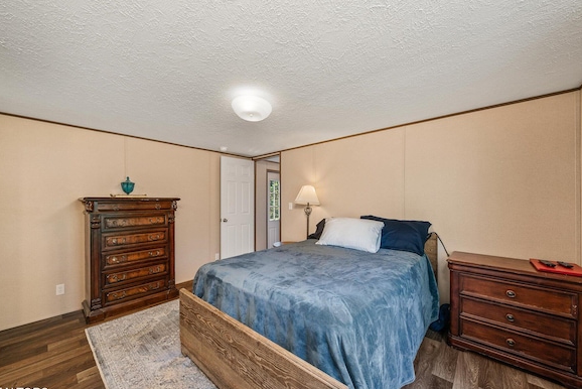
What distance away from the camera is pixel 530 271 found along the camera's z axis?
72.3 inches

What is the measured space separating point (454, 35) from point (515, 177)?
1.64 metres

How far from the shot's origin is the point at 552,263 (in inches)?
77.1

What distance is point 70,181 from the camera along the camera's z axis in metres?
2.65

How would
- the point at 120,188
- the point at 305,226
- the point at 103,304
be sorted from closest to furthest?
the point at 103,304, the point at 120,188, the point at 305,226

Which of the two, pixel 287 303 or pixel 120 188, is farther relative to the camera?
pixel 120 188

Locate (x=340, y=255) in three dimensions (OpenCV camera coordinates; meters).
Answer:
(0.45, 0.57, 2.20)

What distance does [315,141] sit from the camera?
3.64 m

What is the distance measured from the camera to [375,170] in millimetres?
3136

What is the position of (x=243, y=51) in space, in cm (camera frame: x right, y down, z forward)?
(-30, -87, 141)

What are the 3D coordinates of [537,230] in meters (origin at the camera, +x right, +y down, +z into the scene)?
(2.14, 0.32, 2.17)

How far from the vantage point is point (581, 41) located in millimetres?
1460

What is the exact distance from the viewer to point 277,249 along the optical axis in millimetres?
2403

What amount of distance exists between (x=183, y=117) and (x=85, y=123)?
4.12 feet

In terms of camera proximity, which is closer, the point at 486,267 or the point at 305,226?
the point at 486,267

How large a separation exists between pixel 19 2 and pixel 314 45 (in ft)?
4.65

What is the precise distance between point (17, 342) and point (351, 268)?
3152mm

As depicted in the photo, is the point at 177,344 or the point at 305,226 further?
the point at 305,226

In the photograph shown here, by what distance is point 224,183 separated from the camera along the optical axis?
419 centimetres

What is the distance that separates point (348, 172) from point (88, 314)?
353 cm

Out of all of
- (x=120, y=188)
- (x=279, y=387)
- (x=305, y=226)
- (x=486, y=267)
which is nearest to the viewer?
(x=279, y=387)

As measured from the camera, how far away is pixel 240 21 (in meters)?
1.18

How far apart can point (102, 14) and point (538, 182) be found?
132 inches
